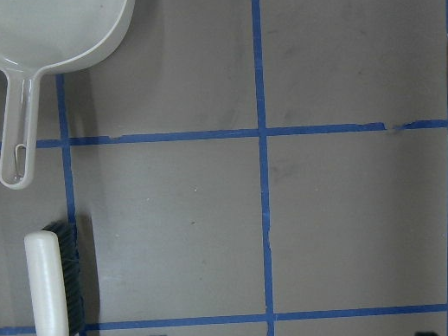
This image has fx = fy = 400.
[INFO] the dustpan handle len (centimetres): 12.3
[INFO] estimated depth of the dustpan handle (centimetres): 41.8
